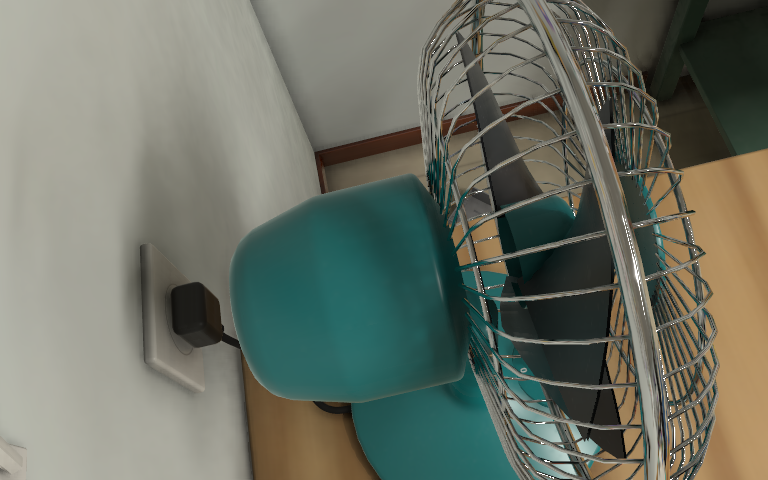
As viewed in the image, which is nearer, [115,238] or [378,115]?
[115,238]

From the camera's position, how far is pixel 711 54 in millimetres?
1421

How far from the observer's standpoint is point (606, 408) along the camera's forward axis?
1.117ft

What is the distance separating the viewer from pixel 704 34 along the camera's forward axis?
144.4 centimetres

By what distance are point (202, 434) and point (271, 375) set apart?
21.3 cm

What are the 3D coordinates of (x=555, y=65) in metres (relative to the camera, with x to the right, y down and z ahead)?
(0.055, -0.056, 0.221)

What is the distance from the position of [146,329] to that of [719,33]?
1.410 metres

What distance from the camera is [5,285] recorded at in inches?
11.78

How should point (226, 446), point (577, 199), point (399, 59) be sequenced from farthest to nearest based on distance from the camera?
point (399, 59) → point (577, 199) → point (226, 446)

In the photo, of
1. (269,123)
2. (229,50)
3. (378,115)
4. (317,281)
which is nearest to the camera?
(317,281)

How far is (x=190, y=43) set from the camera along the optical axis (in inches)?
28.20

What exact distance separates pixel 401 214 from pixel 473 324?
57 mm

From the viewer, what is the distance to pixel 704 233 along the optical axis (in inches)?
23.88

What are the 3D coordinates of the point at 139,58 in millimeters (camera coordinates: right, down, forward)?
(-194, -144, 545)

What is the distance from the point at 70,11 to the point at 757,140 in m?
1.277

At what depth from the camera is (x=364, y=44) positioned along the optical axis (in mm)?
1341

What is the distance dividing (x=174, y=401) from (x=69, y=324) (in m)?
0.127

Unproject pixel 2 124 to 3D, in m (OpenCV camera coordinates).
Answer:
(-0.182, -0.055, 0.327)

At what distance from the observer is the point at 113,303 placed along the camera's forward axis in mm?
398

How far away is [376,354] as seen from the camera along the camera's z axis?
0.965 feet

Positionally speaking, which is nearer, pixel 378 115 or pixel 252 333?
pixel 252 333

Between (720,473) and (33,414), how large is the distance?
477mm

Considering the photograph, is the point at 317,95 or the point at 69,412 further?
the point at 317,95
